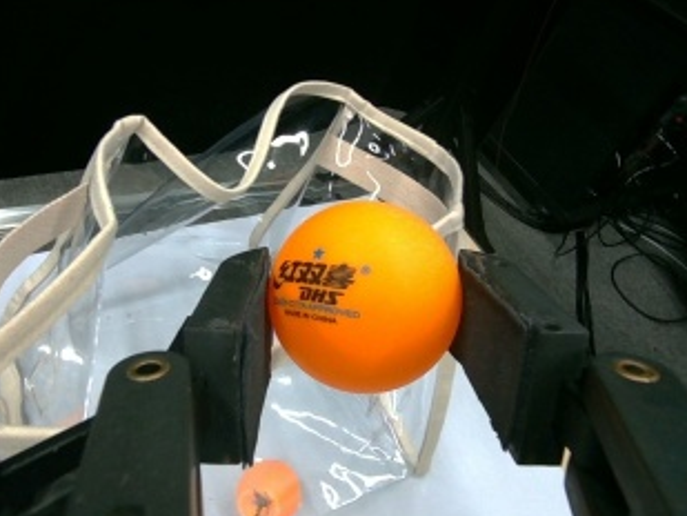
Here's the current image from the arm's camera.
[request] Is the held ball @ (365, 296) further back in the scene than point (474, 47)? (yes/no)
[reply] no
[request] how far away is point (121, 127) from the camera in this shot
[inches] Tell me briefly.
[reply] Measured from the camera, point (121, 127) is 9.4 inches away.
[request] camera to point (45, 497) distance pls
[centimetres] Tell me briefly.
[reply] The depth of point (45, 497) is 5.9 centimetres.
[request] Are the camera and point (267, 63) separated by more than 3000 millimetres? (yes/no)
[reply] no
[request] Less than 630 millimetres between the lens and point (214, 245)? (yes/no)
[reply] yes
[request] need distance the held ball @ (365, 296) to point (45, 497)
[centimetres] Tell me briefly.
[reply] Point (45, 497) lies at a distance from the held ball @ (365, 296) of about 5.4 centimetres.
